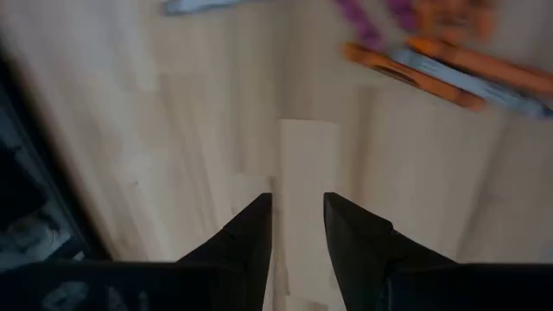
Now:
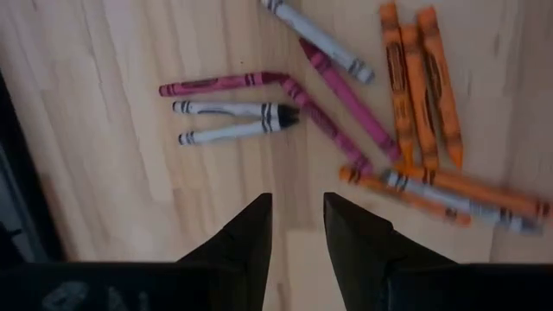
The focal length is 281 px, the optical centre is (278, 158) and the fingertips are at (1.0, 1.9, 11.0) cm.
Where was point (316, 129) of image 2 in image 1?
out of view
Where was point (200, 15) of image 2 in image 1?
out of view
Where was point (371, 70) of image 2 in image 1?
out of view
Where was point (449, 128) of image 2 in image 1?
out of view
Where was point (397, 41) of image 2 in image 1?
out of view
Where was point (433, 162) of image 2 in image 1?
[456, 35]
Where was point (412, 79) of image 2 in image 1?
out of view
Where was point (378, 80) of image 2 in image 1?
out of view
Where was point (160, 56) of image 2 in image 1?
out of view
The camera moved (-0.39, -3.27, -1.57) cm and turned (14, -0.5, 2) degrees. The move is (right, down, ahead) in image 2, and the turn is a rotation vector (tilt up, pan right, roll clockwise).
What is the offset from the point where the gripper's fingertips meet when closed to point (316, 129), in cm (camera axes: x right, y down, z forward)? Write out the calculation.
Match in image 1: out of view, so can't triangulate
Estimated depth ≈ 18.3 cm
Right of the camera = (x - centre x) · depth / focal length = (316 - 278) · 18.3 / 281 = 2.5 cm
Down from the camera = (y - centre y) · depth / focal length = (129 - 158) · 18.3 / 281 = -1.9 cm
From the fingertips = (right, down, depth) - fingertips = (2.5, -1.9, 18.3) - (1.0, 1.9, 11.0) = (1.5, -3.8, 7.3) cm
Between the fingers? no
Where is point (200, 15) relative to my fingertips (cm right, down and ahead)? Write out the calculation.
Match in image 1: out of view, so can't triangulate
Estimated depth ≈ 18.1 cm
Right of the camera = (x - centre x) · depth / focal length = (200 - 278) · 18.1 / 281 = -5.0 cm
Down from the camera = (y - centre y) · depth / focal length = (15 - 158) · 18.1 / 281 = -9.2 cm
From the fingertips = (right, down, depth) - fingertips = (-5.0, -9.2, 18.1) - (1.0, 1.9, 11.0) = (-6.0, -11.1, 7.1) cm
Between the fingers? no
